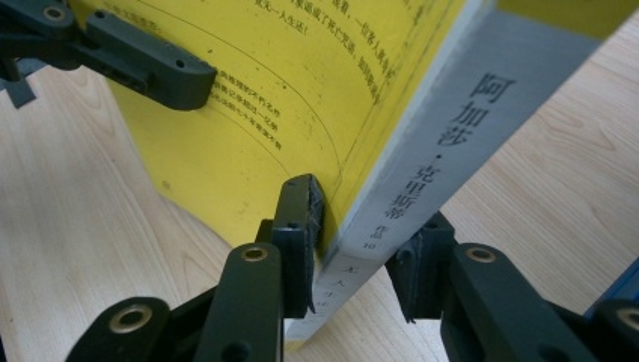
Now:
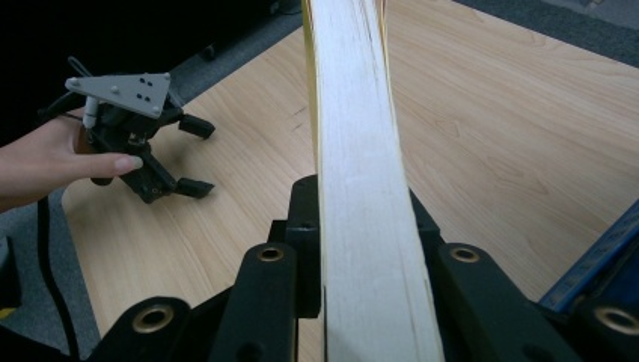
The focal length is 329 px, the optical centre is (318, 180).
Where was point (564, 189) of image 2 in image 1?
[636, 145]
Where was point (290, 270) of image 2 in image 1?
on the gripper
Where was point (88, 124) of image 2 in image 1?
out of view
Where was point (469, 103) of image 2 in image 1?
hidden
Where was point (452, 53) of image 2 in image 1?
out of view
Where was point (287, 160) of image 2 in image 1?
hidden
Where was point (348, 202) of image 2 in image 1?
moved
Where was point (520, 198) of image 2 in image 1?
[579, 154]
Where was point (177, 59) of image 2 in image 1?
out of view
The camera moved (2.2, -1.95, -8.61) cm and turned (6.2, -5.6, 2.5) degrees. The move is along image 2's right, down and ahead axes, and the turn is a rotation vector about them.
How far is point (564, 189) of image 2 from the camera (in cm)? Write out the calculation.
Same point in image 1: (636, 145)
Lens distortion: small
With the camera's turn undone = (636, 145) rotated by (-6.2, 5.6, -2.5) degrees = (700, 163)
Parallax in x = 700 - 564 = 136 px
Pixels from centre = 700 - 318 = 382 px
Depth = (focal length · move right - pixels from centre · move ahead) / parallax = (329 · 2.2 - 382 · (-8.61)) / 136 = (723.8 - (-3289.02)) / 136 = 4012.82 / 136 = 29.5 cm
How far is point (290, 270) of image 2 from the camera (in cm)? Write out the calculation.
Same point in image 1: it moves with the camera, so can't triangulate
Estimated depth ≈ 6.8 cm
